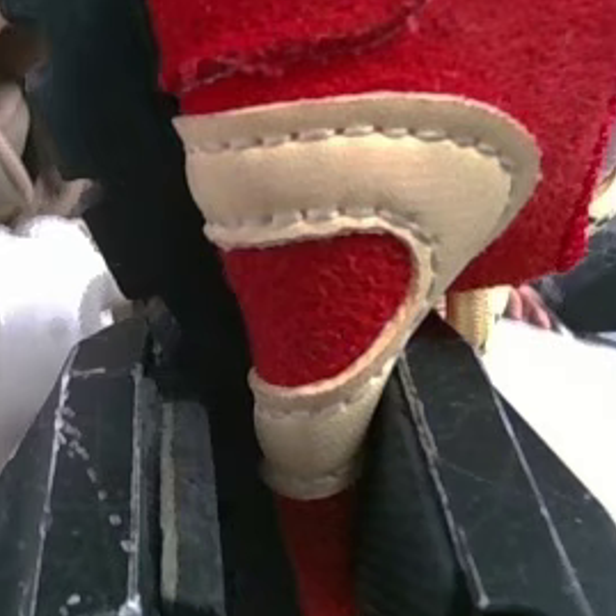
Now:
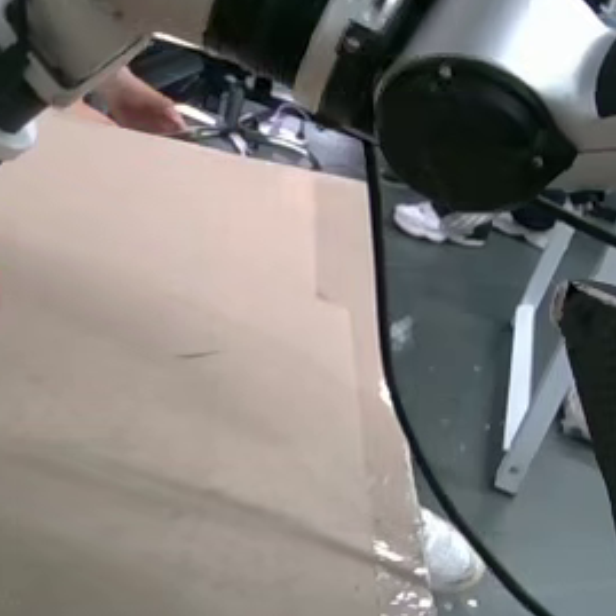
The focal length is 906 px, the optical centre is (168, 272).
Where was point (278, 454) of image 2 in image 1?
out of view
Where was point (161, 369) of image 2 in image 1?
hidden
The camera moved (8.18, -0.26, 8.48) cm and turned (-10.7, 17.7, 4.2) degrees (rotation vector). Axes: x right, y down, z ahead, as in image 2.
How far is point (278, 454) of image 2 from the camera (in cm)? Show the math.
Match in image 1: out of view, so can't triangulate
Estimated depth: about 39.2 cm
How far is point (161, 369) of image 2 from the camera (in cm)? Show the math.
Match in image 1: hidden, so can't triangulate
Estimated depth: about 43.3 cm
